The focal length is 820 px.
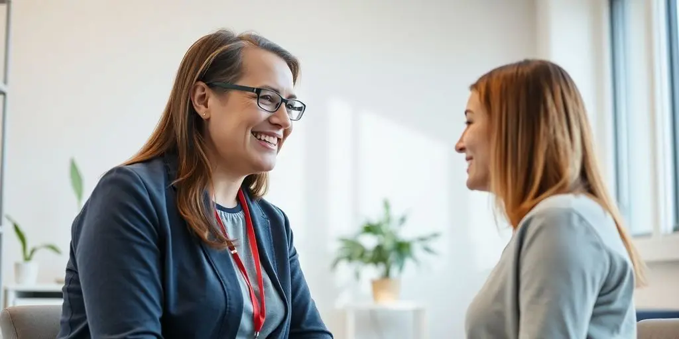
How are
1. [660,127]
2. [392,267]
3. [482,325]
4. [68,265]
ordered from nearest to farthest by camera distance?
[482,325] < [68,265] < [660,127] < [392,267]

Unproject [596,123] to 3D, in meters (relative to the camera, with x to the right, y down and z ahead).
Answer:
(1.44, -0.26, 4.57)

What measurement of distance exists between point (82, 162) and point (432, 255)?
2.15 m

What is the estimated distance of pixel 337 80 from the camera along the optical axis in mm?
5035

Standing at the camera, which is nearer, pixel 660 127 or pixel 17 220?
pixel 660 127

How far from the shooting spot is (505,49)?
5141mm

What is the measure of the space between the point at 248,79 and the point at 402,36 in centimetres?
344

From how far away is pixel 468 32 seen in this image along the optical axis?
5.14 meters

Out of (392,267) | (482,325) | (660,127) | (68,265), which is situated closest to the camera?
(482,325)

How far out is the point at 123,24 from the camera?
489 cm

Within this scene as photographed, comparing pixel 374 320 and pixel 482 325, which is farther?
pixel 374 320

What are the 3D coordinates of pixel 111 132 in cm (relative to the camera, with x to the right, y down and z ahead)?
(-134, -22, 480)

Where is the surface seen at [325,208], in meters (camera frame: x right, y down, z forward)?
(-0.08, 0.24, 4.94)

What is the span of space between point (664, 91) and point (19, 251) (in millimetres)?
3545

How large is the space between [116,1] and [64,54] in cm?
44

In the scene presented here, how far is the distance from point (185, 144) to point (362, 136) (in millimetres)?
3348

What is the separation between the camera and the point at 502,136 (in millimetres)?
1347

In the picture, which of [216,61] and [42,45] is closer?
[216,61]

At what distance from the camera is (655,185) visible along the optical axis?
3.71 m

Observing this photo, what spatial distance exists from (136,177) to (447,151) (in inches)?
145

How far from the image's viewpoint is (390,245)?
4.55 m

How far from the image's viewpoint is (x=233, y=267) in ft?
5.43

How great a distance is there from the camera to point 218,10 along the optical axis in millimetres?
4973
